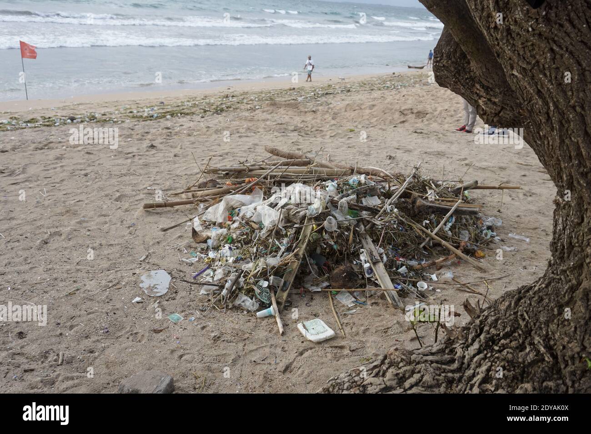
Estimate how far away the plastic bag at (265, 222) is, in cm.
421.5
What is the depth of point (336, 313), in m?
3.536
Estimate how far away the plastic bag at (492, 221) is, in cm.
500.4
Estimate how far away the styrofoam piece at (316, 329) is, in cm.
337.1
